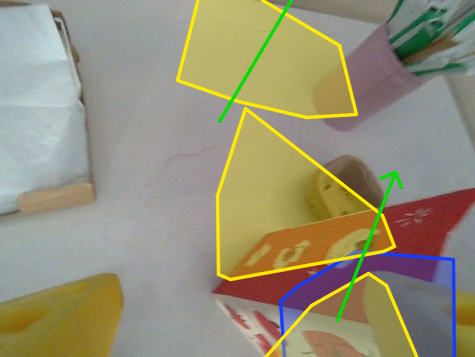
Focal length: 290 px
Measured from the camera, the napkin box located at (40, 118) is 31cm away.
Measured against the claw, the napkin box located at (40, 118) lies left.
